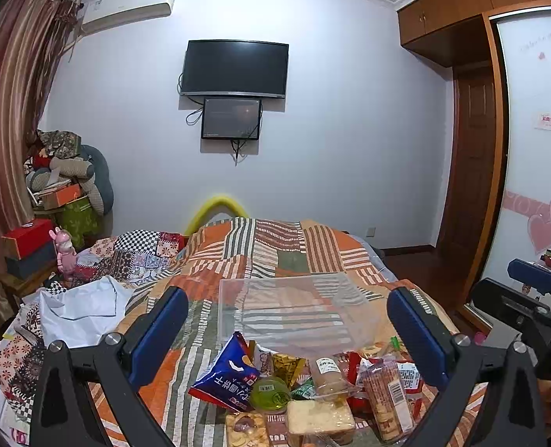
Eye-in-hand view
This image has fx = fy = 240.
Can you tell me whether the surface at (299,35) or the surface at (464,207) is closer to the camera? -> the surface at (299,35)
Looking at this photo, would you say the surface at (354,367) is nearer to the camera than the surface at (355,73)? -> yes
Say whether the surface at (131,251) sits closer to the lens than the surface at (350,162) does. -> yes
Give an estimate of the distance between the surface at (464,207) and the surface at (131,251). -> 2.57 m
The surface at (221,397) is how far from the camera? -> 0.22 m
